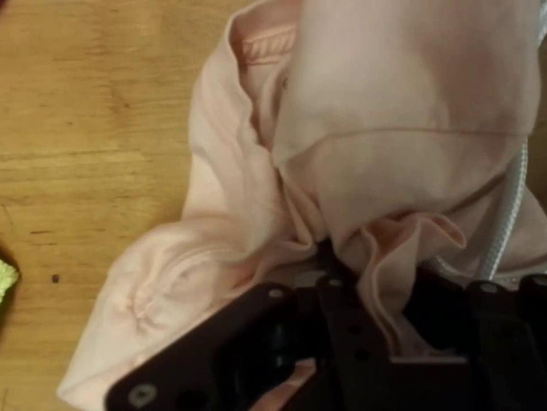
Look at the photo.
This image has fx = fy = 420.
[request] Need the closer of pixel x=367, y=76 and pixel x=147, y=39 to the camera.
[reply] pixel x=367, y=76
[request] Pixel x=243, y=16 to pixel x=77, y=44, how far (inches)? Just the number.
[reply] 3.1
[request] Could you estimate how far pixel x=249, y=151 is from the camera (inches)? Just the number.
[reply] 6.1
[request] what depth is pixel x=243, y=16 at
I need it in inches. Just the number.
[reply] 6.1
